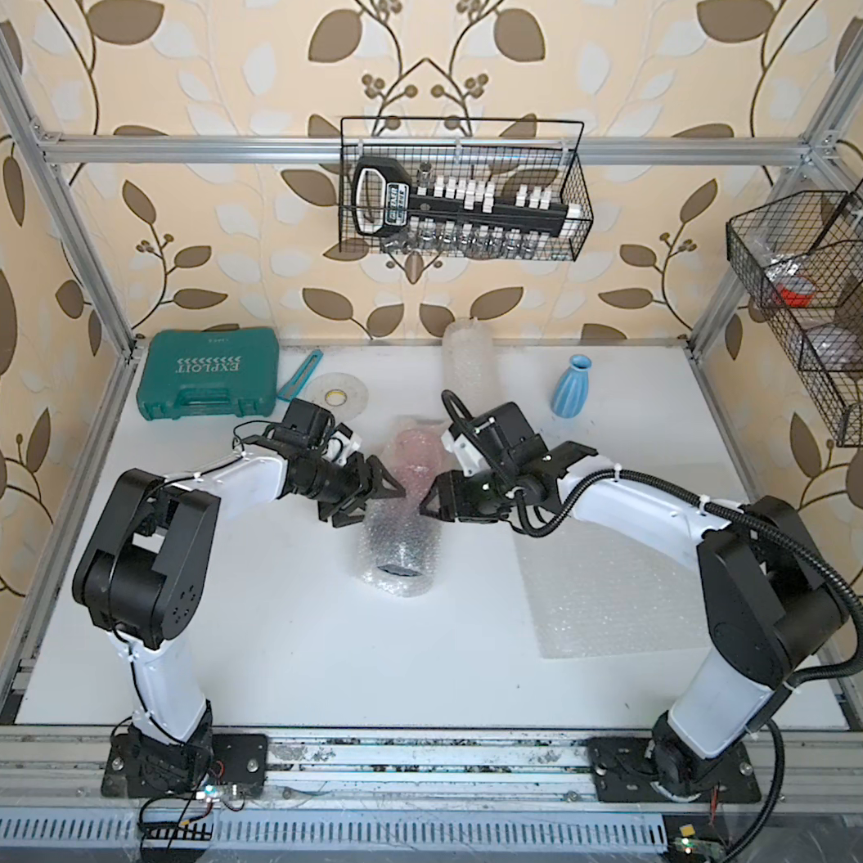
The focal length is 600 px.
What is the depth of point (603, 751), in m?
0.761
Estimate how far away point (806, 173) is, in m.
0.923
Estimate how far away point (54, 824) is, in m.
0.722
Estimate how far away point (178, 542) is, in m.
0.507
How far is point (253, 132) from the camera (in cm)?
93.1
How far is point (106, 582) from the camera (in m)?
0.508
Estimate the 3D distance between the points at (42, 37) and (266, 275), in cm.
47.7
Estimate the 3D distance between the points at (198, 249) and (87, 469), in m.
0.449
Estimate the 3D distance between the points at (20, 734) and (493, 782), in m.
0.615
